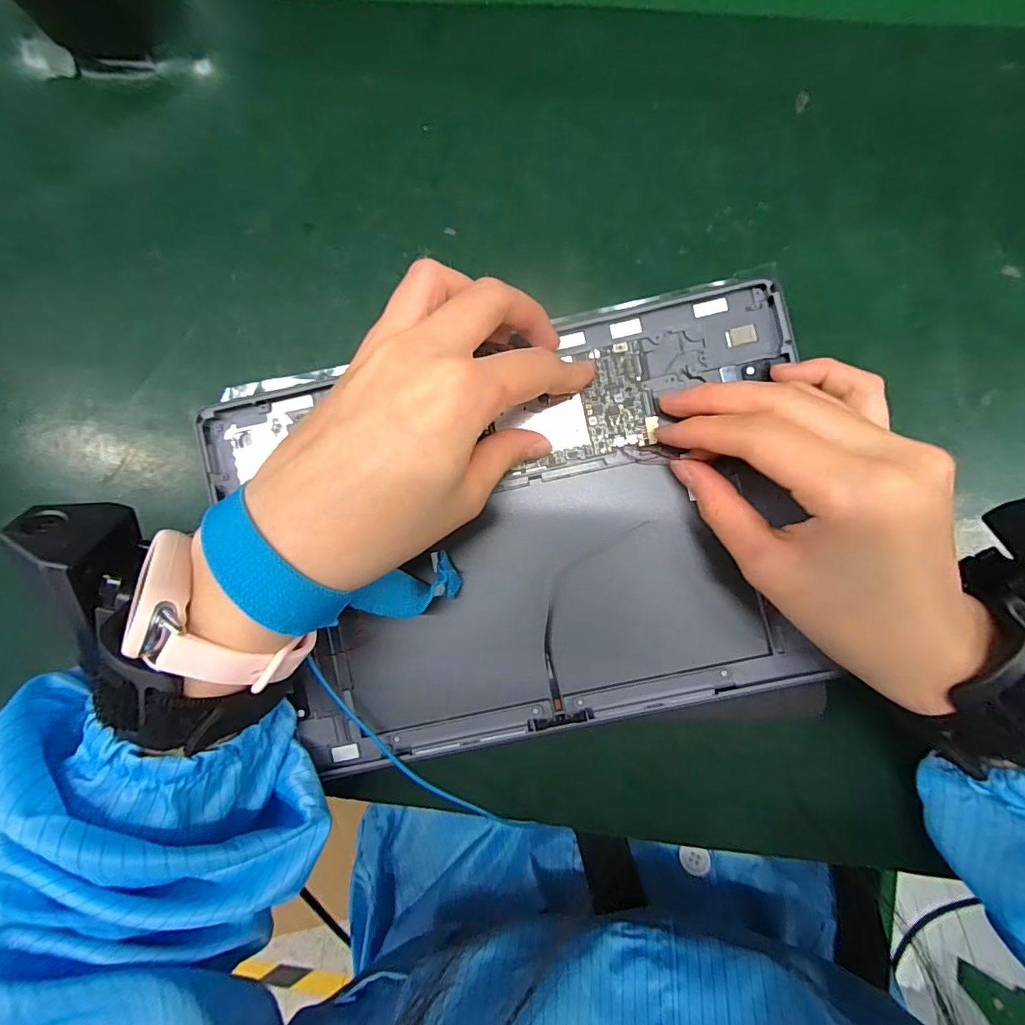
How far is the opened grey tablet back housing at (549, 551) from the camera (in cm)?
21.5
